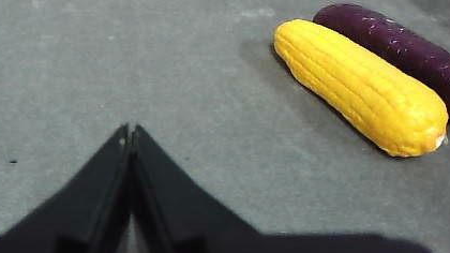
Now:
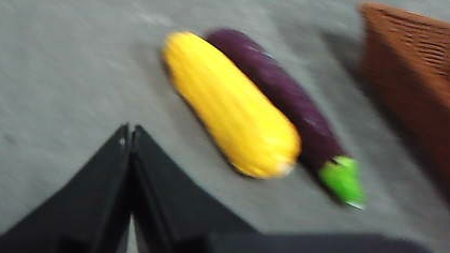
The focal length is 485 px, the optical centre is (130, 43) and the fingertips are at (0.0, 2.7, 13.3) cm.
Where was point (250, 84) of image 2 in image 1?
[374, 57]
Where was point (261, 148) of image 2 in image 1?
[406, 124]
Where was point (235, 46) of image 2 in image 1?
[349, 21]
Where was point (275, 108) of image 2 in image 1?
[410, 77]
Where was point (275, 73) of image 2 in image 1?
[403, 39]
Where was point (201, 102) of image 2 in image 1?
[327, 88]
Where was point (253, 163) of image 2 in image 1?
[400, 142]
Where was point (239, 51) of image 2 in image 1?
[355, 25]
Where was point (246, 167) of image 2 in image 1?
[395, 148]
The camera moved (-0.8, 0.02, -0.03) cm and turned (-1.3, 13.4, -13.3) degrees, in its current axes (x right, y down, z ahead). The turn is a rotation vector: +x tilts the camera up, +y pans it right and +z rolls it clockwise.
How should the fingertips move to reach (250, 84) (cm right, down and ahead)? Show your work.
In image 1: (374, 57)
Lens distortion: small, but the shift is too small to rely on once the turn is undone
Depth by eye ≈ 34.5 cm
Right of the camera = (x - centre x) × depth / focal length = (250 - 130) × 34.5 / 485 = 8.5 cm
Down from the camera = (y - centre y) × depth / focal length = (84 - 43) × 34.5 / 485 = 2.9 cm
From the fingertips = (right, down, depth) - fingertips = (8.5, 2.9, 34.5) - (0.0, 2.7, 13.3) = (8.5, 0.2, 21.2) cm
Between the fingers? no
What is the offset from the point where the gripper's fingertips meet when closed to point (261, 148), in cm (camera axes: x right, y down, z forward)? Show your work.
In image 1: (406, 124)
Lens distortion: small, but the shift is too small to rely on once the turn is undone
Depth by eye ≈ 29.7 cm
Right of the camera = (x - centre x) × depth / focal length = (261 - 130) × 29.7 / 485 = 8.0 cm
Down from the camera = (y - centre y) × depth / focal length = (148 - 43) × 29.7 / 485 = 6.4 cm
From the fingertips = (right, down, depth) - fingertips = (8.0, 6.4, 29.7) - (0.0, 2.7, 13.3) = (8.0, 3.7, 16.4) cm
Between the fingers? no
